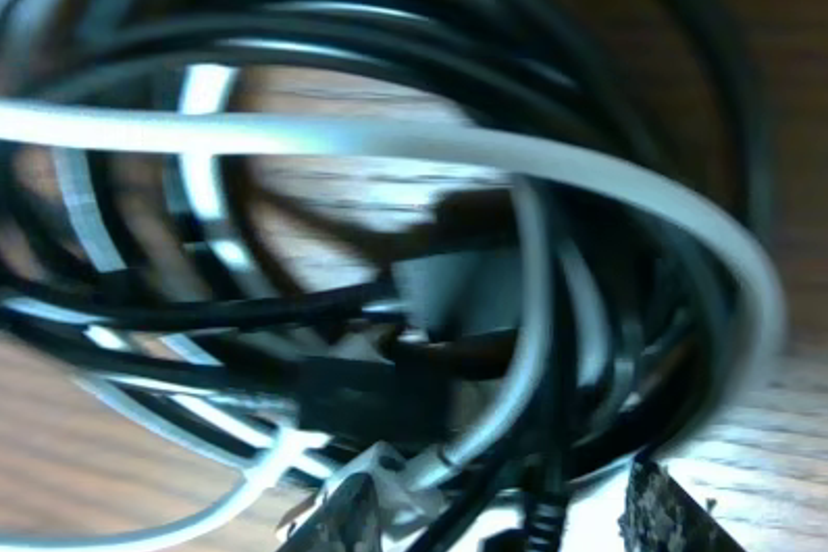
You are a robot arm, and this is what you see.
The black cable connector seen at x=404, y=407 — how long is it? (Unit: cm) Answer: 2.1 centimetres
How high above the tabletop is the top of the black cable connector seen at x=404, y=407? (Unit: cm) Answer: 1.9 centimetres
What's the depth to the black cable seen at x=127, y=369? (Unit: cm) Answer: 9.9 centimetres
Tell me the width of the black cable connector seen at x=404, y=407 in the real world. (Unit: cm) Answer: 1.1 centimetres
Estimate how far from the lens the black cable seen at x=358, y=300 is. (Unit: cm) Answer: 9.8 centimetres
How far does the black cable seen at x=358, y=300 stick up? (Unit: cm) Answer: 1.8 centimetres
